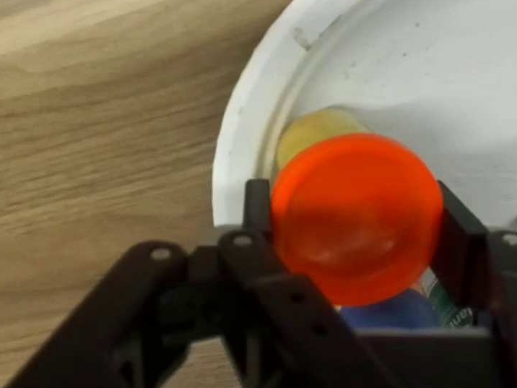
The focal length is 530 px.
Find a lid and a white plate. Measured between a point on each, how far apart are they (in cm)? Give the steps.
Lid: pixel (357, 196), depth ~ 15.2 cm
White plate: pixel (498, 29), depth ~ 19.1 cm
Difference in the image plane ~ 8.1 cm
Depth difference = 19.1 - 15.2 = 3.9 cm
Distance = sqrt(difference in the image plane**2 + depth difference**2) = sqrt(8.1**2 + 3.9**2) = 9.0 cm
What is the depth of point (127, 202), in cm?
22.4
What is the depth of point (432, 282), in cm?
21.8
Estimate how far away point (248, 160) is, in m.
0.192
